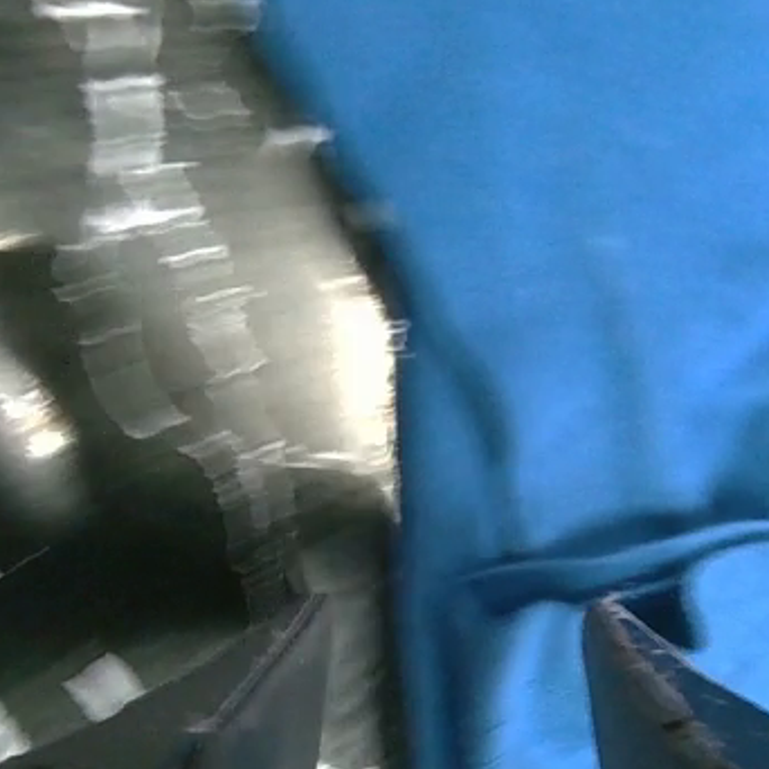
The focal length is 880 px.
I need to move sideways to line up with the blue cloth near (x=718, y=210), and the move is 0.052 metres right.
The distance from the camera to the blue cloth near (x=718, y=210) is 0.177 metres.
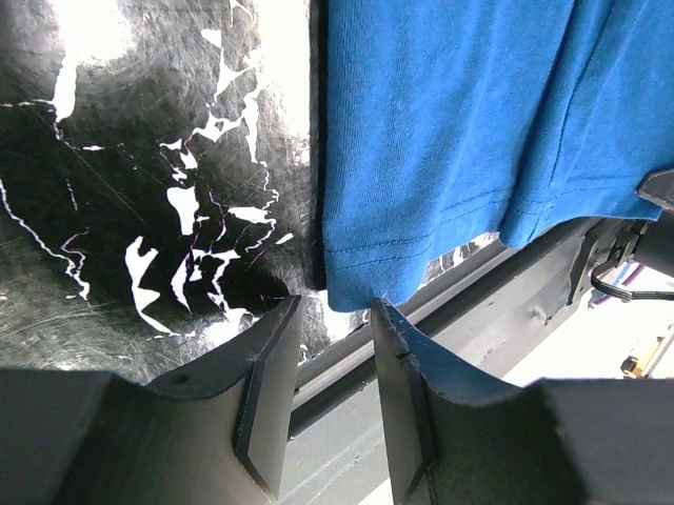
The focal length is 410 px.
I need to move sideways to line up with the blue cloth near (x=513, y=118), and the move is 0.075 metres right.
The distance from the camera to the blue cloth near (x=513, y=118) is 0.173 metres.
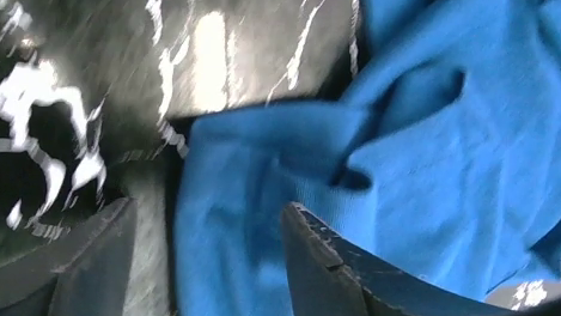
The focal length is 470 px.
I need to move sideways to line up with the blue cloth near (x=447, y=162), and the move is 0.088 metres right.
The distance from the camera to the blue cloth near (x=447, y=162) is 0.171 metres.
